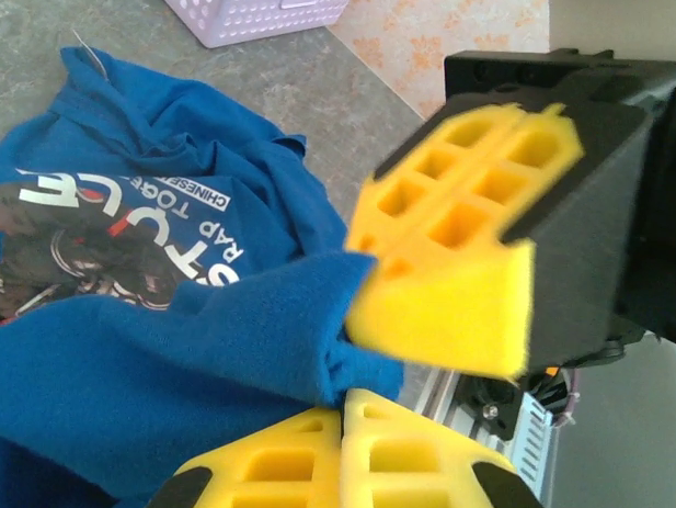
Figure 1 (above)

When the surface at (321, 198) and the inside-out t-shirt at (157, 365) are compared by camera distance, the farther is the surface at (321, 198).
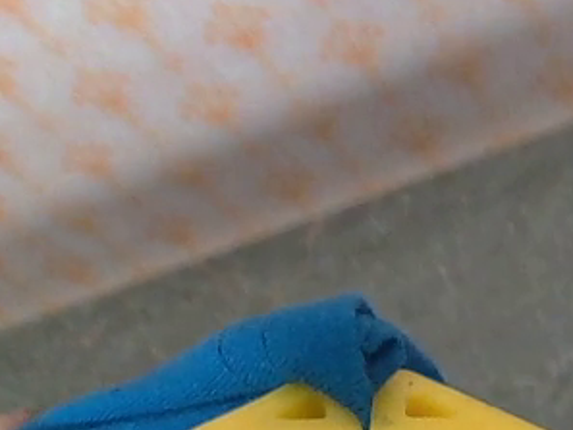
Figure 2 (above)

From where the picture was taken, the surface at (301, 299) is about 0.711 m away.
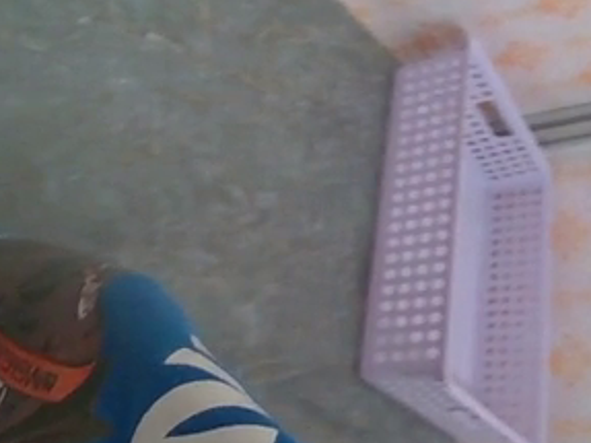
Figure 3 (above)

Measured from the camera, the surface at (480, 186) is 0.925 m away.
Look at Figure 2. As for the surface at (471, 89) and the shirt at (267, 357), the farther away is the surface at (471, 89).
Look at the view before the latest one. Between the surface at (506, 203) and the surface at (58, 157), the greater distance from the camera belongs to the surface at (58, 157).
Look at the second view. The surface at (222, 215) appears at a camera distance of 0.790 m.
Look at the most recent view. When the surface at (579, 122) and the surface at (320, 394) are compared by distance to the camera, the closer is the surface at (320, 394).
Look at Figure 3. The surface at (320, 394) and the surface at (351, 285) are 0.103 m apart.
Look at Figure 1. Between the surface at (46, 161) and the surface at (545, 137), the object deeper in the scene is the surface at (46, 161).
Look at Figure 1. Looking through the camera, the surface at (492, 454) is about 0.064 m away.
